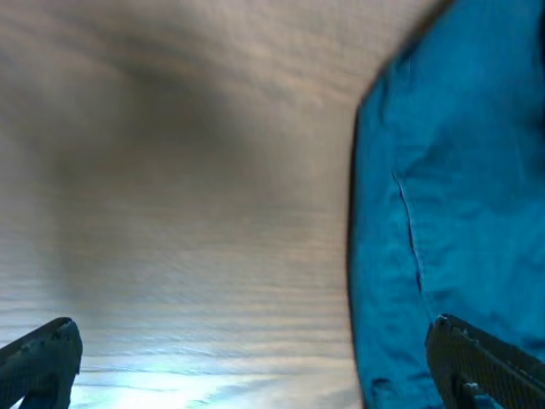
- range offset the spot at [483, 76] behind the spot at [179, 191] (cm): 8.6
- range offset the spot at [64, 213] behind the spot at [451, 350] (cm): 10.6
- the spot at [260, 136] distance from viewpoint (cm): 24.3
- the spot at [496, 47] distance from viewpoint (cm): 30.8
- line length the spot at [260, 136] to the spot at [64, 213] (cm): 12.6
